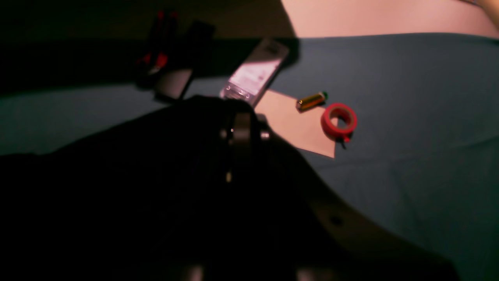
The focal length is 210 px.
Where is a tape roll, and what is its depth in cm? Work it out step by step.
Position in the image: (337, 110)
Edge pixels: (323, 113), (354, 128)
Apparent size = sqrt((354 - 323)**2 + (128 - 113)**2) = 34 px
True size ~ 4.5 cm
Depth = focal length * true size / apparent size = 210 * 4.5 / 34 = 27.8 cm
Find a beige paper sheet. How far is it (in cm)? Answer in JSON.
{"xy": [297, 126], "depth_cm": 29.1}
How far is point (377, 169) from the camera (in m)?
0.28
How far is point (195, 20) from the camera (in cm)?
35.0
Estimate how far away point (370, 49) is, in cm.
36.6
